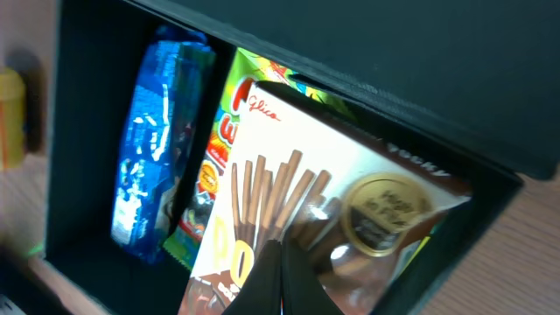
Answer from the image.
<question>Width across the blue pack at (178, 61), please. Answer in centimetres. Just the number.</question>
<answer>4.3</answer>
